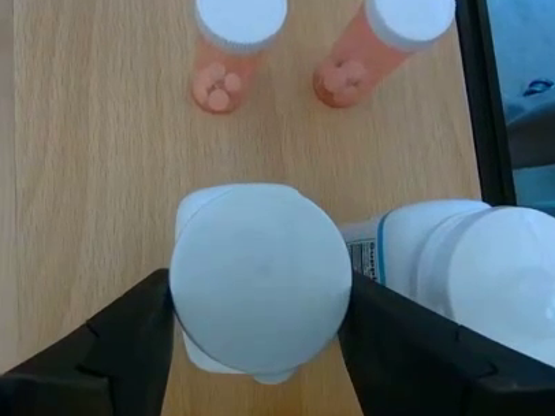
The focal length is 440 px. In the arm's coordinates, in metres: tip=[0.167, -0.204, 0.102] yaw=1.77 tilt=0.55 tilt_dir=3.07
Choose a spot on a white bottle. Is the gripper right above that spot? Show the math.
White bottle: pixel (259, 277)
Where the gripper would land: (255, 296)
Error right in the picture ~ -0.004 m
Error up in the picture ~ 0.004 m
Picture right, in the arm's axes = (cos(yaw), sin(yaw)) = (cos(1.77), sin(1.77)) = (-0.198, 0.980)
Picture up, in the arm's axes = (-sin(yaw), cos(yaw)) = (-0.980, -0.198)
Move = error right * picture right + error up * picture up = -0.004 * (-0.198, 0.980) + 0.004 * (-0.980, -0.198) = (-0.003, -0.005) m
New position = tip + move = (0.167, -0.204) + (-0.003, -0.005) = (0.164, -0.209) m
Distance to move = sqrt((-0.003)**2 + (-0.005)**2) = 0.006 m
Lined up (within 0.02 m)? 0.006 < 0.02, so yes
